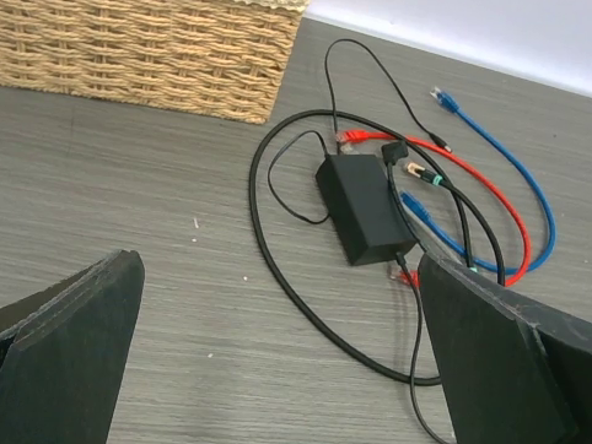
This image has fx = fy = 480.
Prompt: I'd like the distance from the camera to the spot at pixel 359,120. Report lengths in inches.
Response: 21.9 in

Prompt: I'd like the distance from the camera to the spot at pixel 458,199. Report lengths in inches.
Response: 20.5 in

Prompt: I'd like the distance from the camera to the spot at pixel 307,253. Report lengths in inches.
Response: 17.4 in

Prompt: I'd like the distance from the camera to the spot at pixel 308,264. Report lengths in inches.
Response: 17.1 in

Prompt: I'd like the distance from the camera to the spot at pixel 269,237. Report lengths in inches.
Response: 17.3 in

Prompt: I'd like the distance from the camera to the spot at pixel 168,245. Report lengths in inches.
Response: 15.9 in

